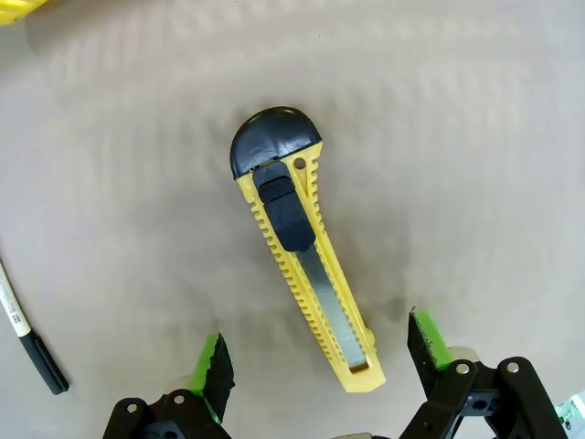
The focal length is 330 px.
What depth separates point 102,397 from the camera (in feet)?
0.591

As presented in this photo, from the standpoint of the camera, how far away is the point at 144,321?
15.8cm

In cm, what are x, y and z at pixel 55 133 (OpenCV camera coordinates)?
(-11.6, -4.4, 13.0)

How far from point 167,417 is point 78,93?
14.1 centimetres

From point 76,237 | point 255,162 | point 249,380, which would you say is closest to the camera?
point 255,162

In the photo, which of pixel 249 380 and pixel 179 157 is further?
pixel 249 380

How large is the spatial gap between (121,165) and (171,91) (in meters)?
0.041

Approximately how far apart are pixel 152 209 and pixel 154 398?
12.4 cm

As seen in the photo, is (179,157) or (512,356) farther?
(512,356)

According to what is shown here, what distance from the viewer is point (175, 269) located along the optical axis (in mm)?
149

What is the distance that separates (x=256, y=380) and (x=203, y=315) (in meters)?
0.049

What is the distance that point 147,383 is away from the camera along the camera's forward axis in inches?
6.79

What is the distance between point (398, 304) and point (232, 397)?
10.8 cm

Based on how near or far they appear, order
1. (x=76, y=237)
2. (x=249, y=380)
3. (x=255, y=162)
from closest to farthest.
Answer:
(x=255, y=162)
(x=76, y=237)
(x=249, y=380)

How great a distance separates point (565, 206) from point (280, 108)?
0.519ft

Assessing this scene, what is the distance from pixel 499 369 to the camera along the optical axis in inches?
3.25

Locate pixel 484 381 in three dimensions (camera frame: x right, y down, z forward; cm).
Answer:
(6.1, 5.0, 8.4)

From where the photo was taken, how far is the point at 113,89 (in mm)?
125

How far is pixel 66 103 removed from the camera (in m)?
0.126

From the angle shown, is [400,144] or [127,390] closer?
[400,144]

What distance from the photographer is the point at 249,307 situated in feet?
0.505

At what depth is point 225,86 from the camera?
12.5 centimetres

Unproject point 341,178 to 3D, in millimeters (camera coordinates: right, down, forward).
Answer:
(21, -18, 135)
